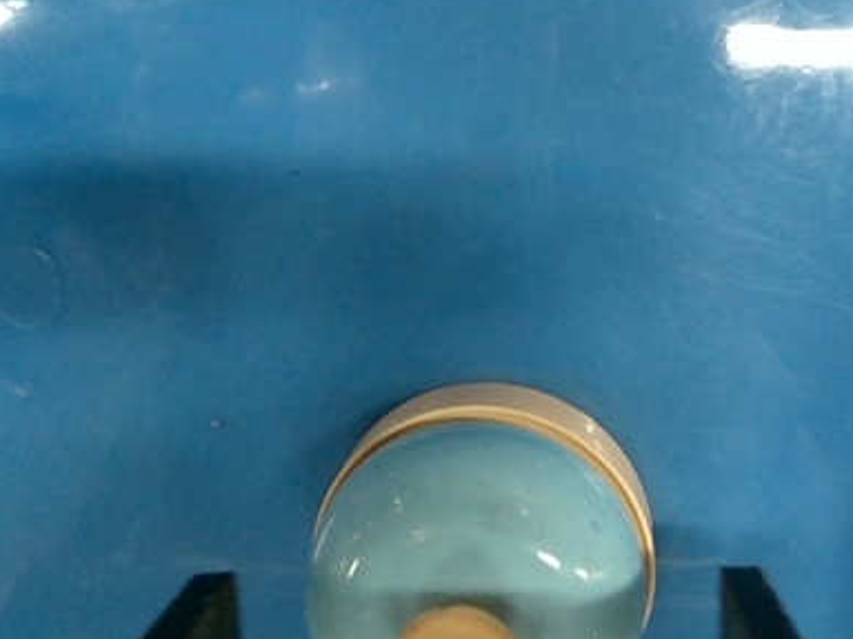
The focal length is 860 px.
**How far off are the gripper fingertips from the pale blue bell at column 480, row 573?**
~3.6 centimetres.

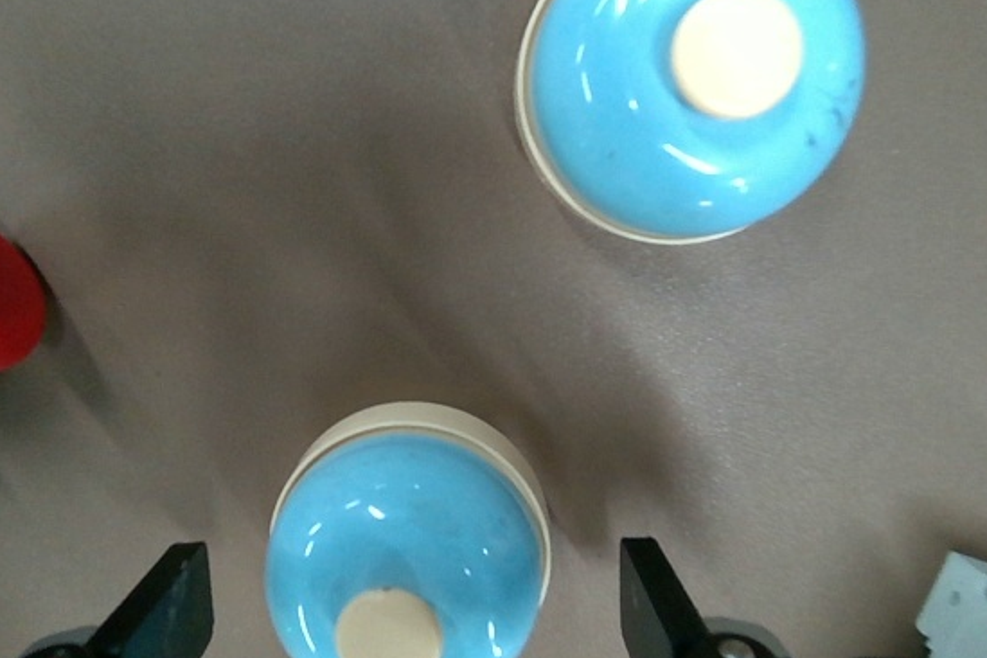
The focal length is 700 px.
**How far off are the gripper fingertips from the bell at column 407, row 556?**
~3.6 centimetres.

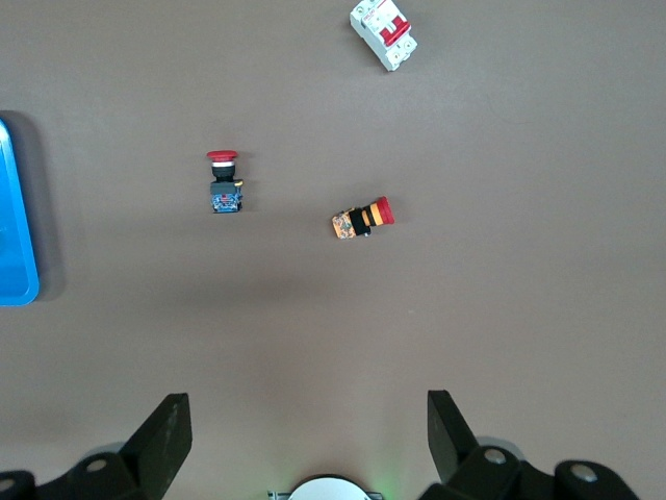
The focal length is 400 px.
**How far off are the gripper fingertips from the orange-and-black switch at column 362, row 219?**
~37.6 centimetres.

